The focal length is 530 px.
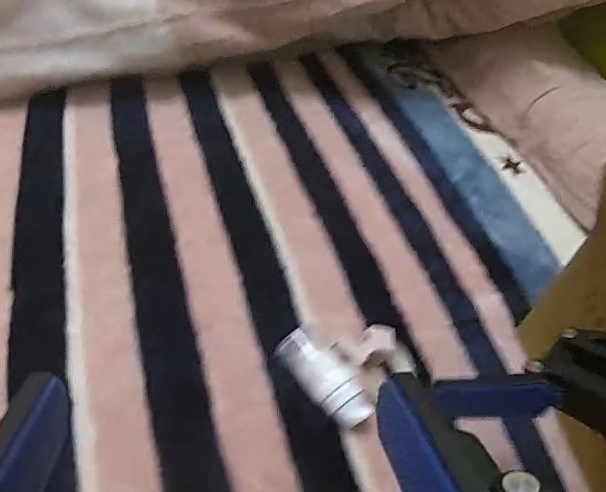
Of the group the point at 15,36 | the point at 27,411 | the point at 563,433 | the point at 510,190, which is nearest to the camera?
the point at 27,411

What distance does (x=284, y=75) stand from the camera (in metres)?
0.530

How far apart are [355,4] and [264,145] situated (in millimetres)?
165

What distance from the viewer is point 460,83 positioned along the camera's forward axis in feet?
1.982

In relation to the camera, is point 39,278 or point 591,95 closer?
point 39,278

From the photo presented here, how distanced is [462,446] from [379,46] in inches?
25.45

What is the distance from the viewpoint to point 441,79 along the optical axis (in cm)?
62.6

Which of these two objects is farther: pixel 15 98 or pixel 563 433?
pixel 15 98

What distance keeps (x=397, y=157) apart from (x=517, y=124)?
0.184 m

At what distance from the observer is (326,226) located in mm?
381

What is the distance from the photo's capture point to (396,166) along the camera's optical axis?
0.465m

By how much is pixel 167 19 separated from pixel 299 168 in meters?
0.167

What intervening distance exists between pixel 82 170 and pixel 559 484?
0.386m

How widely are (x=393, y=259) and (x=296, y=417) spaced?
0.152 meters

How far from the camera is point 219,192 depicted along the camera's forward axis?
1.222 ft

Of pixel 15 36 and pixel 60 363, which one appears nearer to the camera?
pixel 60 363

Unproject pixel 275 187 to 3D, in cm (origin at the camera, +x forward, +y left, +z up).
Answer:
(39.4, 2.1, 4.3)

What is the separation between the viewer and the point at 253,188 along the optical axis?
387mm

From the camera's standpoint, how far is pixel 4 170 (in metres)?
0.322

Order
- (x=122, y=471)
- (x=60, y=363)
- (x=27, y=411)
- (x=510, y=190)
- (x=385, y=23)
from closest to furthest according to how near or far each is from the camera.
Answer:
(x=27, y=411) → (x=122, y=471) → (x=60, y=363) → (x=510, y=190) → (x=385, y=23)

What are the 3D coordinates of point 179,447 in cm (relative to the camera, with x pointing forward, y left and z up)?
(23.6, 5.7, -9.8)

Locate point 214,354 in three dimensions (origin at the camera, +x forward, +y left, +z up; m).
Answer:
(0.280, 0.047, -0.059)

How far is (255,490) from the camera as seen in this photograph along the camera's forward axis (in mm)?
234
